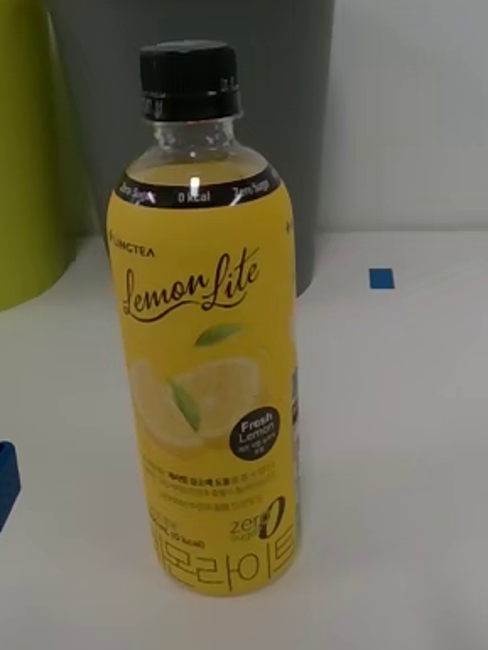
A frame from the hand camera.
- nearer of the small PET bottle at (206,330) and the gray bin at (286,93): The small PET bottle.
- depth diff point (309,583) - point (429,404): -101 mm.
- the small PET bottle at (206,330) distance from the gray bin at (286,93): 244 mm.
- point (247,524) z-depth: 250 mm.
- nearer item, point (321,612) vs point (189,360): Point (189,360).
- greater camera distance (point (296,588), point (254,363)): Point (296,588).
